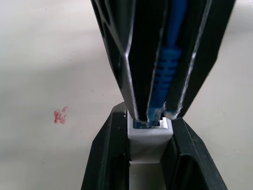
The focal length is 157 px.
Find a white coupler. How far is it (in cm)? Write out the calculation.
Location: (150, 139)
Edge pixels: (128, 138), (170, 138)
Size in pixels = 170 - 128 = 42 px
Real size: about 1.8 cm
Depth = focal length * real size / size in pixels = 157 * 1.8 / 42 = 6.7 cm
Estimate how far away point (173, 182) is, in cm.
6.6
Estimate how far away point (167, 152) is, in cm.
6.9
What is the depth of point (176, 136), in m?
0.066
